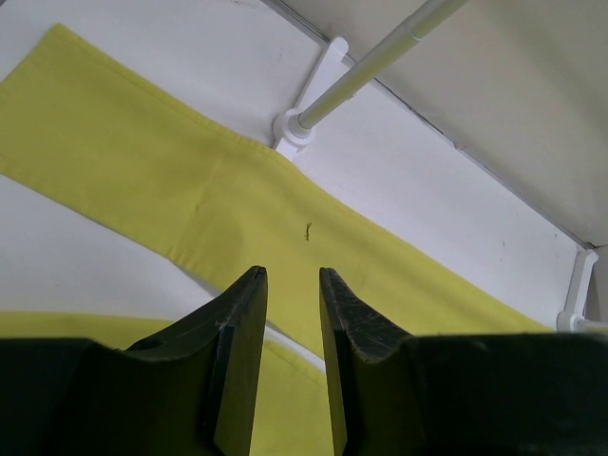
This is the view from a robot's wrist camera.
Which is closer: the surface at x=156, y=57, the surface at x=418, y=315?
The surface at x=156, y=57.

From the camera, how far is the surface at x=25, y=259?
38.5 cm.

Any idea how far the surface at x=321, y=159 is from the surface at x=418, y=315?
29.5 cm.

